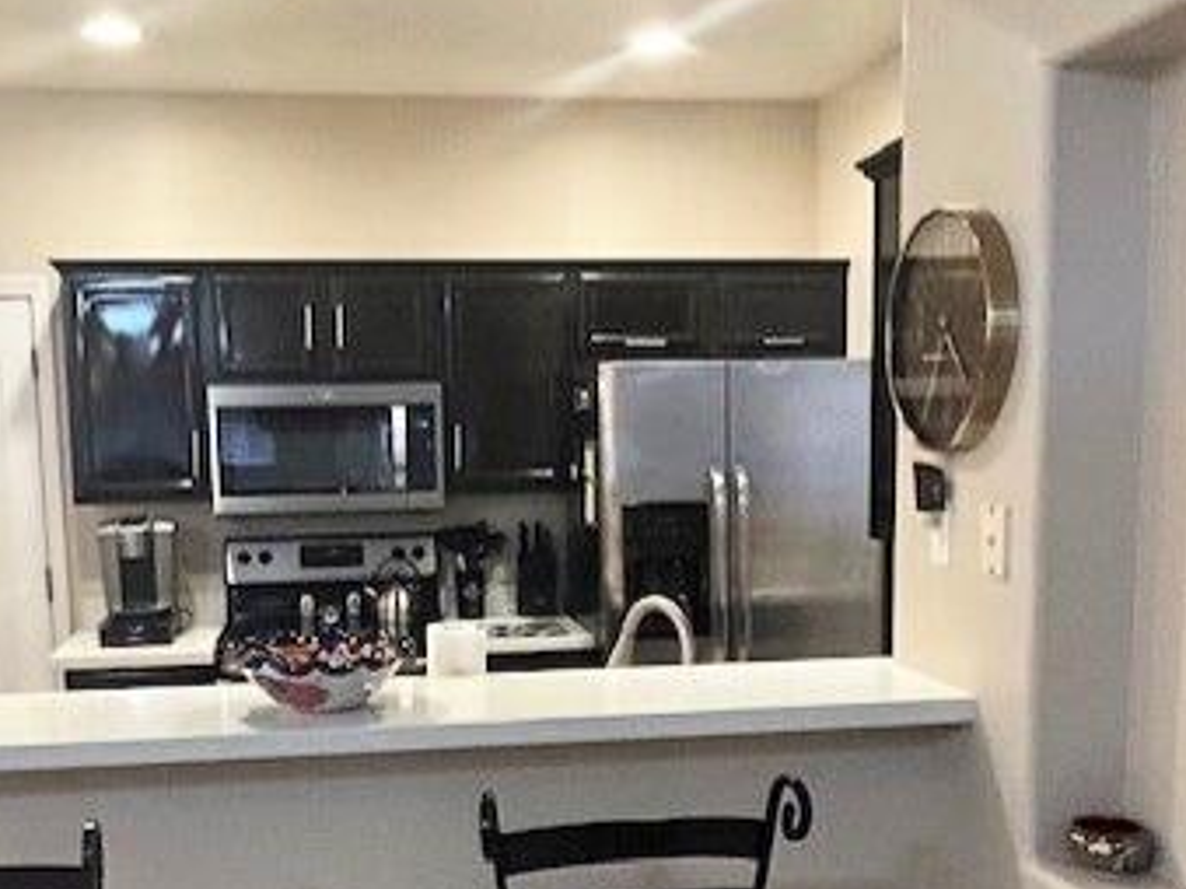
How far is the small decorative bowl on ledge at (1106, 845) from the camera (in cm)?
199.3
